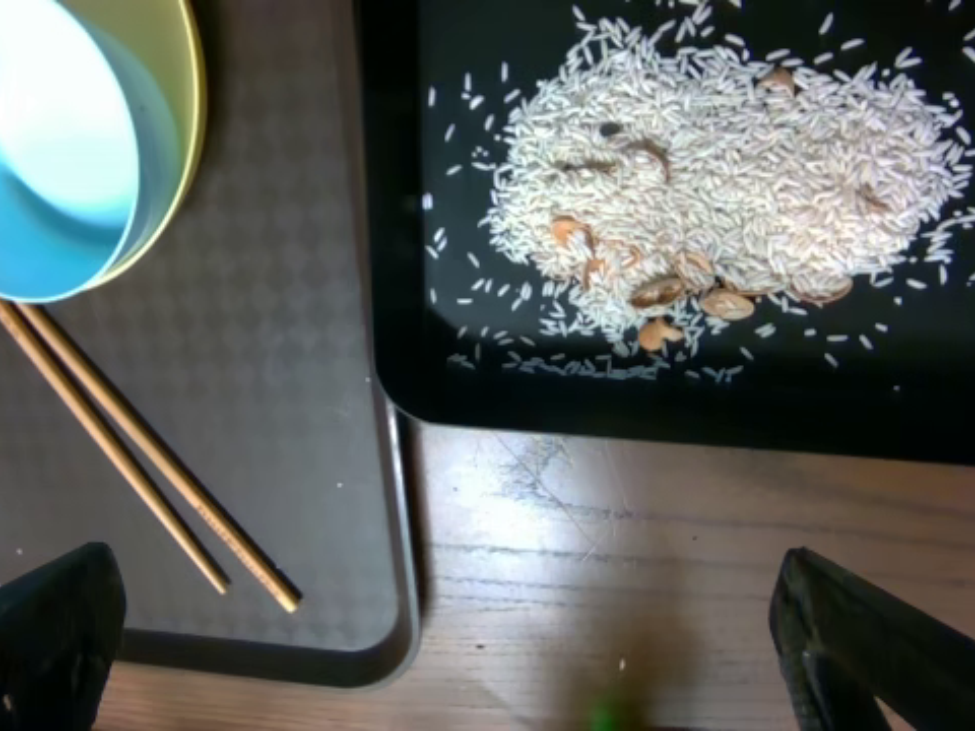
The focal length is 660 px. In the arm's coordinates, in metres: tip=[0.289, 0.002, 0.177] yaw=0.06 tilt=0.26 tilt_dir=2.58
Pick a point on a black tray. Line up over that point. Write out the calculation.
Black tray: pixel (969, 392)
Spot straight below the gripper: (537, 325)
Error right in the picture: about 0.160 m
Error up in the picture: about -0.017 m
Picture right, in the arm's axes = (cos(yaw), sin(yaw)) = (cos(0.06), sin(0.06)) = (0.998, 0.060)
Picture up, in the arm's axes = (-sin(yaw), cos(yaw)) = (-0.060, 0.998)
Move = error right * picture right + error up * picture up = 0.160 * (0.998, 0.060) + (-0.017) * (-0.060, 0.998) = (0.161, -0.007) m
Target = tip + move = (0.289, 0.002) + (0.161, -0.007) = (0.450, -0.005) m
Length of the move = sqrt(0.161^2 + (-0.007)^2) = 0.161 m
Lined up before the move (within 0.02 m)? 0.161 >= 0.02, so no
